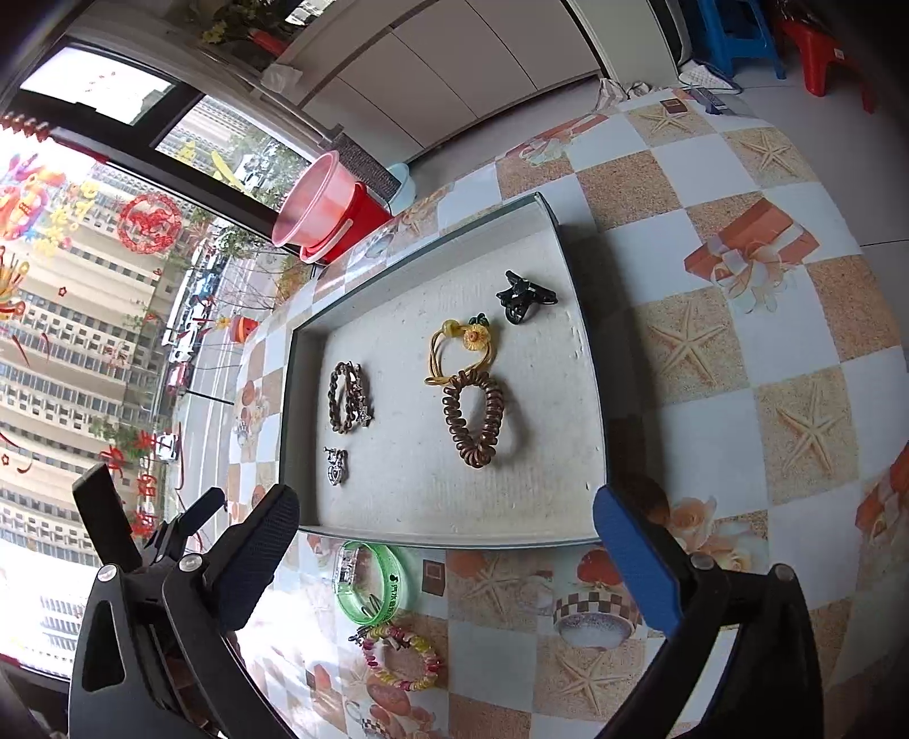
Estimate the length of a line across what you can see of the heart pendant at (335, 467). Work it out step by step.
True span: about 3.3 cm
Endpoints: (335, 448), (335, 485)
Span in pixels = 485 - 448 = 37 px
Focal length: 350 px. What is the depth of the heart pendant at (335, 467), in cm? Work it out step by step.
Distance = focal length * true span / span in pixels = 350 * 3.3 / 37 = 31.2 cm
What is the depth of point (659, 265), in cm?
17.3
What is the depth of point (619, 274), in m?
0.190
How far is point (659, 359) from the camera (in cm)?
16.5
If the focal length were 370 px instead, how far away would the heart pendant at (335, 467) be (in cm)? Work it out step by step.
Distance = focal length * true span / span in pixels = 370 * 3.3 / 37 = 33.0 cm
